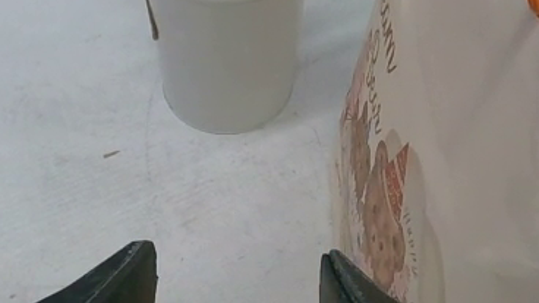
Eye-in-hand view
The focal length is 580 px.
> From the TCP, which is closer: the bag at x=532, y=164 or the white cup at x=226, y=24?
bag
